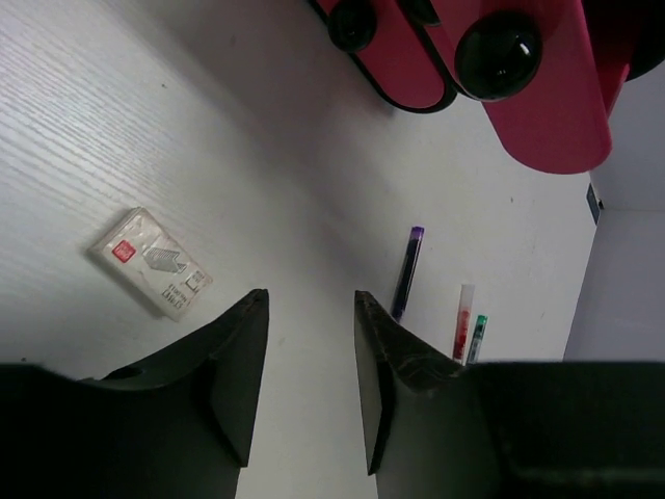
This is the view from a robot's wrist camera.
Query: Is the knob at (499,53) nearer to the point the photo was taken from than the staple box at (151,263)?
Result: Yes
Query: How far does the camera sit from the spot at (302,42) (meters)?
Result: About 0.268 meters
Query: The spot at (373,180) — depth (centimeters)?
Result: About 33.0 centimeters
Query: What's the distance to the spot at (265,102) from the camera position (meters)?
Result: About 0.253 meters
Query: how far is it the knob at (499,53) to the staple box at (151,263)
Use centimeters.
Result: About 17.5 centimeters
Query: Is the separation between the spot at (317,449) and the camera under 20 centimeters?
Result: No
